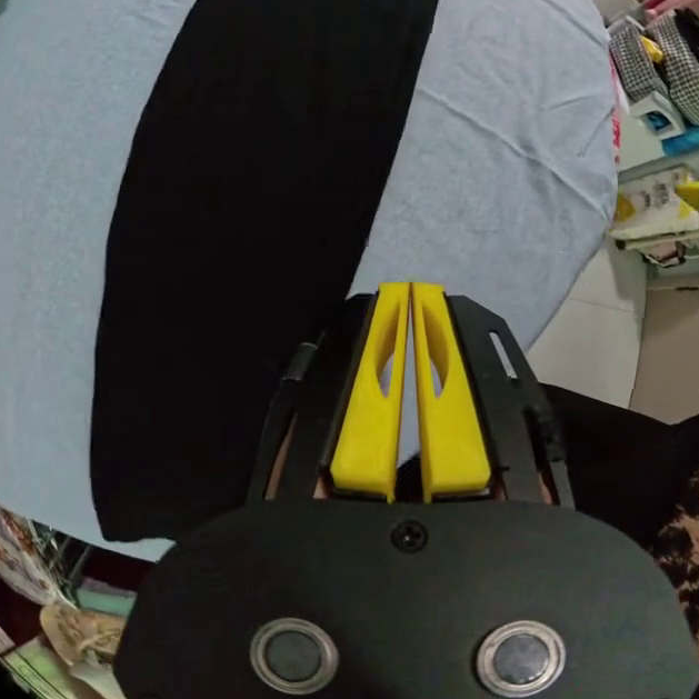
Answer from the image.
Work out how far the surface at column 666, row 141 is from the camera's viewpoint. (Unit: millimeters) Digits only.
959
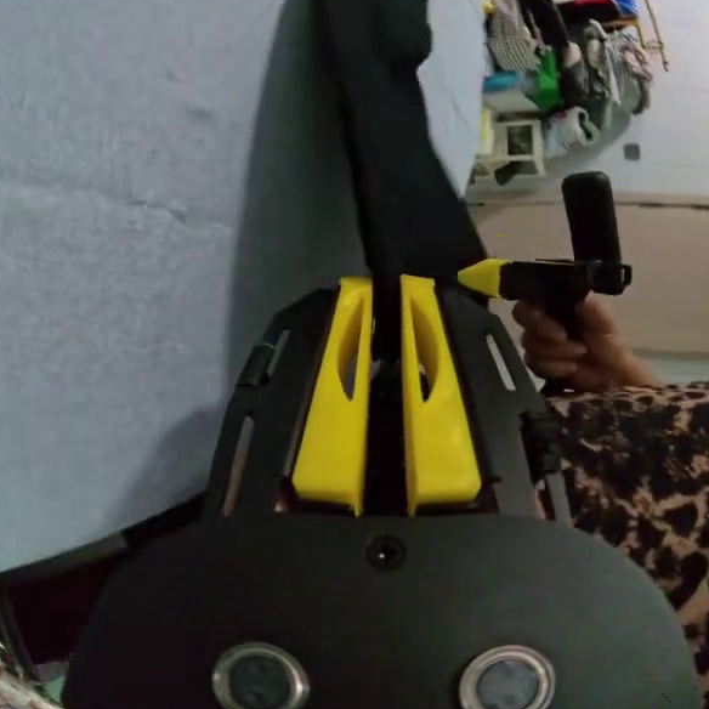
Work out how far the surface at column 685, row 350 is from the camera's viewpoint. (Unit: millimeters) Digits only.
2073
